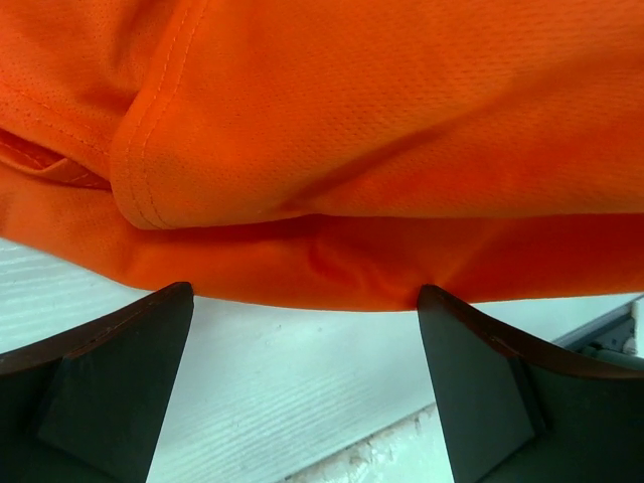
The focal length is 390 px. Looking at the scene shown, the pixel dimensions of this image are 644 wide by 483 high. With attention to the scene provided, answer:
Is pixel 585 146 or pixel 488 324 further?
pixel 488 324

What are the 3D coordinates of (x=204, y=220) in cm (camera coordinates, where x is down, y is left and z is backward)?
(-0.8, 3.4, -11.8)

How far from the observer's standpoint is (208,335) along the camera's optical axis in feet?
0.617

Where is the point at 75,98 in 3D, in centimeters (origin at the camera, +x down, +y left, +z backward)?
(-5.1, 8.2, -13.2)

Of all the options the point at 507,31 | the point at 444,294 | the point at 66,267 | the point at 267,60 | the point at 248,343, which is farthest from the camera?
the point at 248,343

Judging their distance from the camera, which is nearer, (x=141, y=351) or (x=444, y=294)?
(x=141, y=351)

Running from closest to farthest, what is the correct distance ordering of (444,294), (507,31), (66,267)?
(507,31) → (444,294) → (66,267)

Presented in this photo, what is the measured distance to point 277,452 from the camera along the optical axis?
21.4 centimetres

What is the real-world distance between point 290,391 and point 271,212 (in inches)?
5.29

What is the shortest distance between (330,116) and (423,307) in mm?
82

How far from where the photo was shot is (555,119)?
0.075m

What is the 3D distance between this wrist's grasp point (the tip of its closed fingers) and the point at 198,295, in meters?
0.048

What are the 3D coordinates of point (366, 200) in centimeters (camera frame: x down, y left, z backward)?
(-1.2, -1.2, -9.8)

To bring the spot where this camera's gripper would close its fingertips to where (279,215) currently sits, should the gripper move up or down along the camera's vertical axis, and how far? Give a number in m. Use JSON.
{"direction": "up", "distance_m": 0.026}

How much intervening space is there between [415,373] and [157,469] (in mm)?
164

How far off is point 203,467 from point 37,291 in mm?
113

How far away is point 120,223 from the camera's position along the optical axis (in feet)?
0.490

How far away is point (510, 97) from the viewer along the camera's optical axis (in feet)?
0.243

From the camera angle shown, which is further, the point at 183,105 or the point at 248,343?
the point at 248,343

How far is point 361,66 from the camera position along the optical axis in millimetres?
80

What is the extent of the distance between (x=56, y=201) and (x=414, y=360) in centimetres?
22.1

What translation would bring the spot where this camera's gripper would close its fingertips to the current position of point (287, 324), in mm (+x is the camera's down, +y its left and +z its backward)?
(24, 11, -60)

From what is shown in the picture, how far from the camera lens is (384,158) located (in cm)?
9.0

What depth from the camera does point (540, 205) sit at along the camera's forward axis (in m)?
0.083

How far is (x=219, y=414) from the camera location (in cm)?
19.4

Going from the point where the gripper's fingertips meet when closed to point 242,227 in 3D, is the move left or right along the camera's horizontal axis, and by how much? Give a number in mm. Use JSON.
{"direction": "left", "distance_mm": 24}
